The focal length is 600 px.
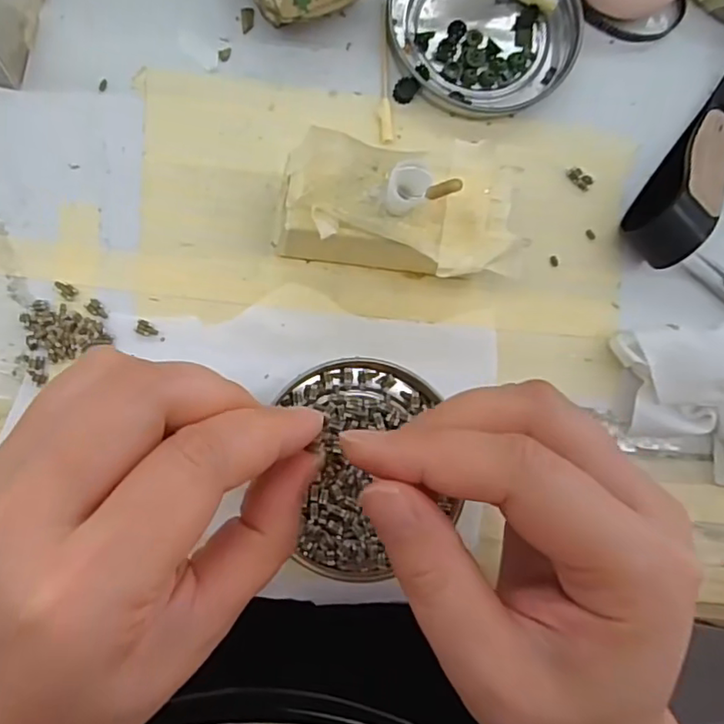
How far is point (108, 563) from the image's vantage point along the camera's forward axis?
0.114 m

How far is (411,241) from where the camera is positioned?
0.213 metres

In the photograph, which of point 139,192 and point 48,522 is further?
point 139,192

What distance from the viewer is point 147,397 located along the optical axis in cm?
13.2

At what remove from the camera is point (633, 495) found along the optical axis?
6.36 inches

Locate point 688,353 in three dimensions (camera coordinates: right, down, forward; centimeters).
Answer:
(11.8, -0.3, 24.1)

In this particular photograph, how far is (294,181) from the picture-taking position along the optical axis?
7.96 inches

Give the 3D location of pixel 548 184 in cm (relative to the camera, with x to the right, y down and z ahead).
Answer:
(7.5, -7.3, 26.3)

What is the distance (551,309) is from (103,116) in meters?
0.195

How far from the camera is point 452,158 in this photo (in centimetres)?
21.9

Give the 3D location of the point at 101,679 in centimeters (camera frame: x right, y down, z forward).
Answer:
(-5.6, 6.8, 12.1)

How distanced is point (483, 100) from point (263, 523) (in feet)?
0.650

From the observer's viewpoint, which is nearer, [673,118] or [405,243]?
[405,243]

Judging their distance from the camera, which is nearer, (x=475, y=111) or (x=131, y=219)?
(x=131, y=219)

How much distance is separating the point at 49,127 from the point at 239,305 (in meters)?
0.103

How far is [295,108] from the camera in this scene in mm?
245

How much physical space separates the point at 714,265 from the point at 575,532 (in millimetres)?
177

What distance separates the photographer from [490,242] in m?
0.217

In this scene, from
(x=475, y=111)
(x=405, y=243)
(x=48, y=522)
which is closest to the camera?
(x=48, y=522)

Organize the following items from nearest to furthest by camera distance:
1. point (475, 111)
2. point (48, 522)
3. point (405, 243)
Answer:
point (48, 522) < point (405, 243) < point (475, 111)

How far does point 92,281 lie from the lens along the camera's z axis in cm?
22.1

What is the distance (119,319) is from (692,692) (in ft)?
4.299

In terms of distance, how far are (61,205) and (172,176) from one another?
4.4 cm
